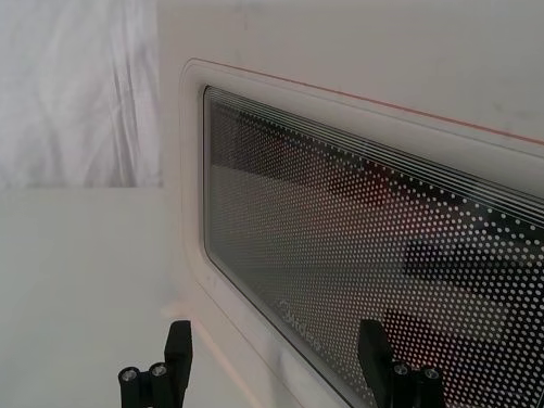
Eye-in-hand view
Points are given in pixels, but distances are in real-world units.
A straight line from the spot at pixel (182, 125) to the spot at pixel (141, 258) would be 8 in long.
In this image, the depth of the spot at pixel (123, 218) is roughly 21 in.
Comparing the spot at pixel (141, 258) with the spot at pixel (92, 124), the object at greater depth is the spot at pixel (92, 124).
The spot at pixel (143, 232) sits 20 in from the camera.
By my estimate, the spot at pixel (182, 125) is 12 in from the camera.
The depth at the spot at pixel (141, 151) is 27 in.
The spot at pixel (143, 232) lies at a distance from the spot at pixel (123, 218) of about 2 in.
The picture puts the spot at pixel (41, 61) at a depth of 23 in.
